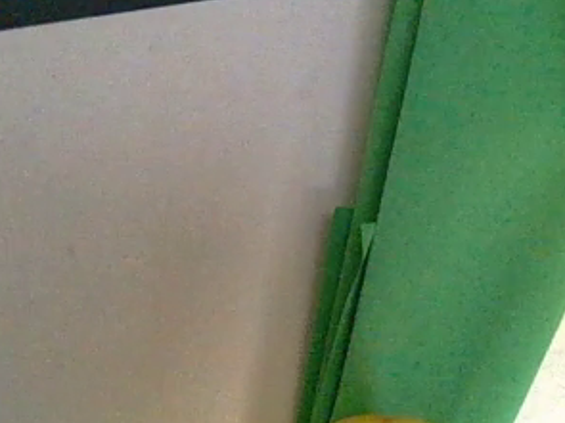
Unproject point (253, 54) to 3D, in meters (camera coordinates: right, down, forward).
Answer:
(-0.003, -0.018, 0.085)

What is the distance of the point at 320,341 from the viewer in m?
0.091

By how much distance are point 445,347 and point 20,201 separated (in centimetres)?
5.4

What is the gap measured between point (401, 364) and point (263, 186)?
1.13 inches

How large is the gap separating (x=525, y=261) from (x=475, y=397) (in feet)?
0.064

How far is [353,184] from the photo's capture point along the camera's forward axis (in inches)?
3.60

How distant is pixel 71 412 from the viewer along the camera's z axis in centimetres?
8.1

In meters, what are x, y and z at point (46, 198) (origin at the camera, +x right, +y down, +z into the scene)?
(-0.023, -0.001, 0.078)

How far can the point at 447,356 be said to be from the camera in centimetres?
9.7

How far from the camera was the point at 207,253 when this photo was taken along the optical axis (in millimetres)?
85

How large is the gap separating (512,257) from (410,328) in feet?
0.059

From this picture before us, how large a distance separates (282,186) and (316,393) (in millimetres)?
25

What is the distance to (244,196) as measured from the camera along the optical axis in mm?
86

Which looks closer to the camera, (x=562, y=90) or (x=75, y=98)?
(x=75, y=98)

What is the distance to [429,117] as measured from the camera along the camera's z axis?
0.091 m

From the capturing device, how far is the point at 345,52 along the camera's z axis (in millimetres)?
89

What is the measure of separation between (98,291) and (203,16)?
0.031m

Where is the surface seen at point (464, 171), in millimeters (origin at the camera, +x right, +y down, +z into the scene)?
(23, -5, 94)

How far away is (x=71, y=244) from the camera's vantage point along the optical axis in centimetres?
7.9
